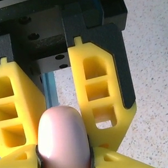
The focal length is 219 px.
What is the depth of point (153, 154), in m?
0.333
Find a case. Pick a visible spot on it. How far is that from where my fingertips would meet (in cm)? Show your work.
Where the fingertips would meet: pixel (68, 158), depth ~ 9.3 cm
Case: pixel (62, 137), depth ~ 7.9 cm
Ahead = object depth - fingertip depth = 7.9 - 9.3 = -1.4 cm
Right of the fingertips ~ -0.3 cm
Down from the fingertips ~ -1.3 cm
Total distance = sqrt(ahead**2 + right**2 + down**2) = sqrt((-1.4)**2 + (-0.3)**2 + (-1.3)**2) = 1.9 cm
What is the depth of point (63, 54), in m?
0.143
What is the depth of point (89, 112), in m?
0.100
